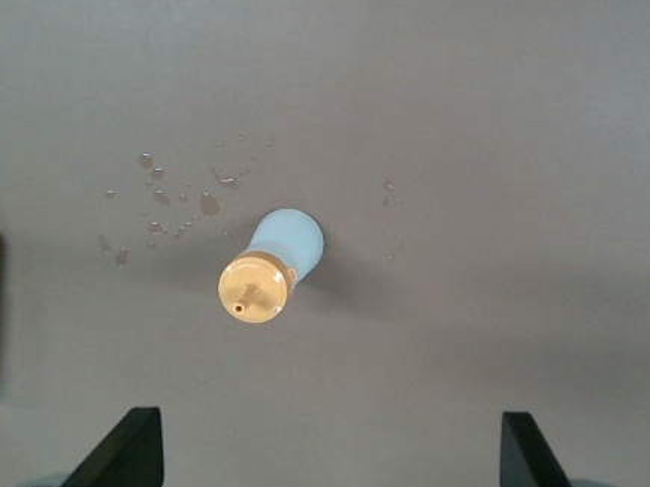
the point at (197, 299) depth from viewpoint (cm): 62.9
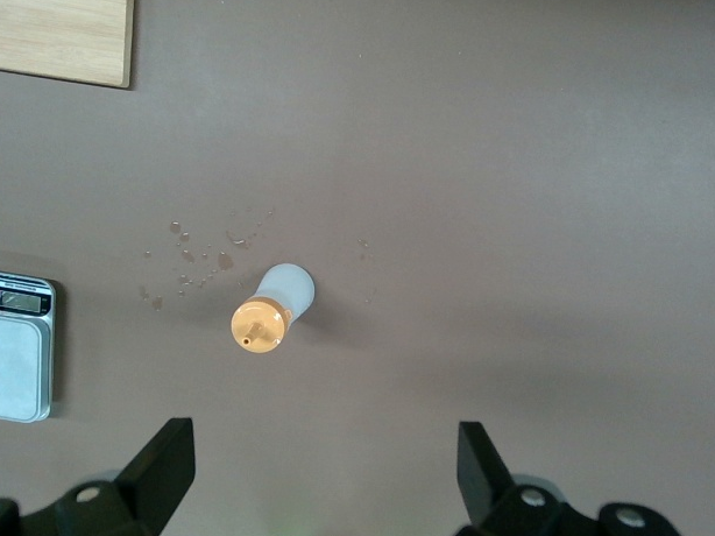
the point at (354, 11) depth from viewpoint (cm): 53.1
